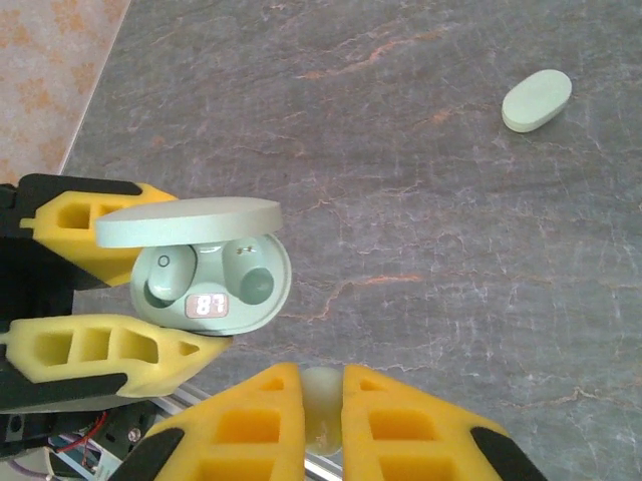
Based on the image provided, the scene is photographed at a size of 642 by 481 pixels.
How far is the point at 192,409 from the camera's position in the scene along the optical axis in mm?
70

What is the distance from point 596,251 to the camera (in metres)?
0.33

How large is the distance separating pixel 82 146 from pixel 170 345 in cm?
60.2

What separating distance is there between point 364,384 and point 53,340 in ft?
0.34

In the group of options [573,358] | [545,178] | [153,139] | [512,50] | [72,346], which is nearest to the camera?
[72,346]

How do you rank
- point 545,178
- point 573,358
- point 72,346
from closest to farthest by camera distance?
1. point 72,346
2. point 573,358
3. point 545,178

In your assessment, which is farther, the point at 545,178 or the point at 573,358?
the point at 545,178

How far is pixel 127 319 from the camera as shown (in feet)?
0.43

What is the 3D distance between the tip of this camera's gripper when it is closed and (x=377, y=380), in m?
0.02

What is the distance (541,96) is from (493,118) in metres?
0.05

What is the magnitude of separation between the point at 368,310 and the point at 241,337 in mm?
148

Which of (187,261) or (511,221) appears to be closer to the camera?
(187,261)

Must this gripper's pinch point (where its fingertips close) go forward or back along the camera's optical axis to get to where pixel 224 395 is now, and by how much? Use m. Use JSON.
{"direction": "back", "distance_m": 0.018}

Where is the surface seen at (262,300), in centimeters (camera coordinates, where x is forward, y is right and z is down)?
(13.8, -2.2, 2.2)

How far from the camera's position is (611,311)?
31.4 centimetres

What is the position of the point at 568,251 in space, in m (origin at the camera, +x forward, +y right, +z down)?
(0.335, 0.209, 0.012)

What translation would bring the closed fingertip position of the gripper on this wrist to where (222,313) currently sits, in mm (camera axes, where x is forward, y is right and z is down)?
(44, -37, -8)

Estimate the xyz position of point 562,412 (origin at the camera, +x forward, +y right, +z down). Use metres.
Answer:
(0.312, 0.191, 0.141)

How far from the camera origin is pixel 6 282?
0.14m

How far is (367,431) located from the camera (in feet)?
0.21

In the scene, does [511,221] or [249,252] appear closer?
[249,252]

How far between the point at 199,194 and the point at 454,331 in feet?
1.12

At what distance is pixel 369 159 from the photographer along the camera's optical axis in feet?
1.38

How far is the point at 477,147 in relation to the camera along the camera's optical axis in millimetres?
381

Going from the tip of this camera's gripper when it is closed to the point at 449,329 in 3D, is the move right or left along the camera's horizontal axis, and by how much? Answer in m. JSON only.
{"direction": "right", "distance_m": 0.113}

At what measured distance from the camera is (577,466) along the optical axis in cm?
30.2

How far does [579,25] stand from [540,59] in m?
0.04
